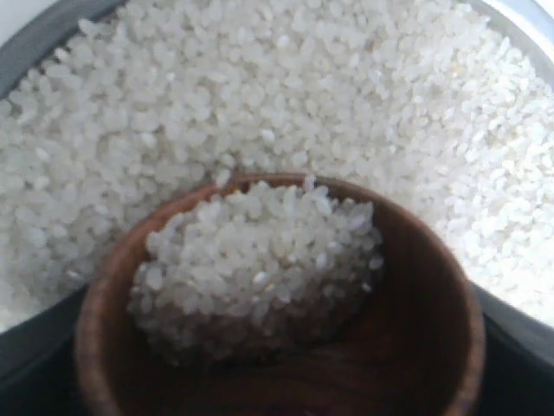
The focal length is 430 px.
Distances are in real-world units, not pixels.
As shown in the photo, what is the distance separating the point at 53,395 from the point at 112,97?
0.213ft

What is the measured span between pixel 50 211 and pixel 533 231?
0.495 ft

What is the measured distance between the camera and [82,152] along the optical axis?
0.10 metres

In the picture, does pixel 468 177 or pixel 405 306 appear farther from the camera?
pixel 468 177

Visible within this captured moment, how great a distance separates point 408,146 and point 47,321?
10.1cm

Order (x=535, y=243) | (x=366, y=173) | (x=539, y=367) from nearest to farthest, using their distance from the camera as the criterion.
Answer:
(x=539, y=367) < (x=366, y=173) < (x=535, y=243)

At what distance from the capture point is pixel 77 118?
0.336 ft

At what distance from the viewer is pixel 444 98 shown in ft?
0.42

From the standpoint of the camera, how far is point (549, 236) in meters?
0.15

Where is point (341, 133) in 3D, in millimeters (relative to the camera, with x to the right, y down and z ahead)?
(18, -16, 120)

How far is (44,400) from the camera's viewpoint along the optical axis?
0.236ft

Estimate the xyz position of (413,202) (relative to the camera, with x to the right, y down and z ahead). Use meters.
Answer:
(0.042, 0.004, 0.132)

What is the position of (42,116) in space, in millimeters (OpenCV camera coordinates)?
(-55, -18, 102)

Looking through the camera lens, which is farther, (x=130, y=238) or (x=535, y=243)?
(x=535, y=243)

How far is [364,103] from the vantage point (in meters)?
0.12

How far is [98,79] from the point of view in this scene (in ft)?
0.34

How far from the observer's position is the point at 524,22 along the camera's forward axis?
0.424 feet

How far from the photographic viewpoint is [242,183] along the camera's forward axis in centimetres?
10.3

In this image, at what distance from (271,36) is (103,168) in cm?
5.3

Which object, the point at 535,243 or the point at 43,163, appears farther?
the point at 535,243

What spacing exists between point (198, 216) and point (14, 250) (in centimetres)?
4.6

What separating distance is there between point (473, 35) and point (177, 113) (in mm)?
89

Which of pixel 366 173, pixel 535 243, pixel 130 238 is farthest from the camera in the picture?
pixel 535 243
